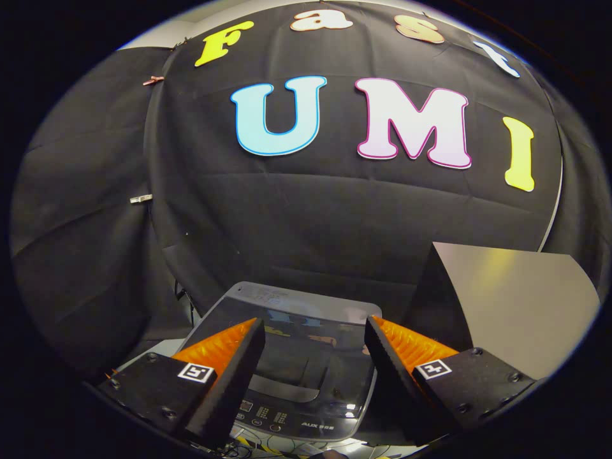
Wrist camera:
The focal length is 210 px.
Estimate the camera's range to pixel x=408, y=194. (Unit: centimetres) About 56.0 cm
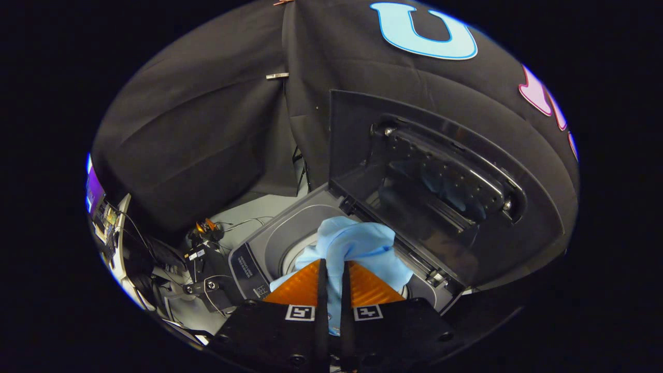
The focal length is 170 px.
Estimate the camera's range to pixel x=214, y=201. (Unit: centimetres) About 94.1 cm
